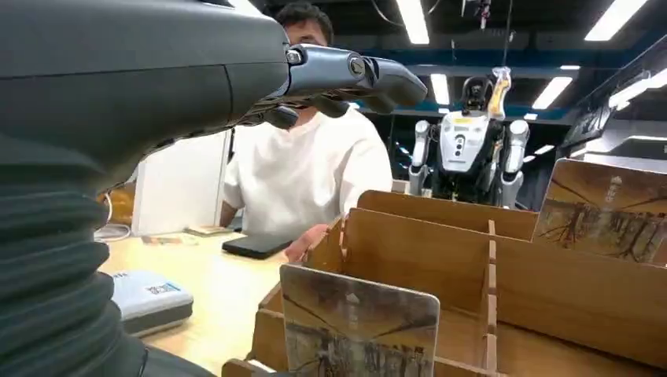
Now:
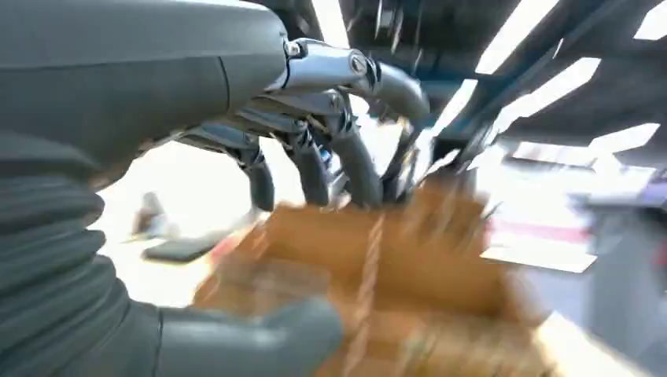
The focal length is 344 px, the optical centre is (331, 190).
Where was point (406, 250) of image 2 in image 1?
[534, 260]
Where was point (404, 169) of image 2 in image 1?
[492, 164]
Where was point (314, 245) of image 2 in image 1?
[405, 248]
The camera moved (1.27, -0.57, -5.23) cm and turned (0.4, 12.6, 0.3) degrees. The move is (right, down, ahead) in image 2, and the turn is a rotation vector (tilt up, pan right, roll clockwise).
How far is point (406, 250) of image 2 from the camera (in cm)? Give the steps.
In image 1: (534, 260)
Lens distortion: small
With the camera's turn undone = (534, 260) rotated by (-0.4, -12.6, -0.3) degrees = (443, 255)
Shift in x = 443 − 406 = 37 px
Pixels from centre = 443 − 331 = 112 px
Depth = (focal length × move right − pixels from centre × move ahead) ÷ shift = (344 × 1.27 − 112 × (-5.23)) ÷ 37 = (436.88 − (-585.76)) ÷ 37 = 1022.64 ÷ 37 = 27.6 cm
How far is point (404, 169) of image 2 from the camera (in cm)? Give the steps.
In image 1: (492, 164)
Lens distortion: small
With the camera's turn undone = (492, 164) rotated by (-0.4, -12.6, -0.3) degrees = (407, 168)
Shift in x = 407 − 404 = 3 px, too small to triangulate
Depth ≈ 210.6 cm
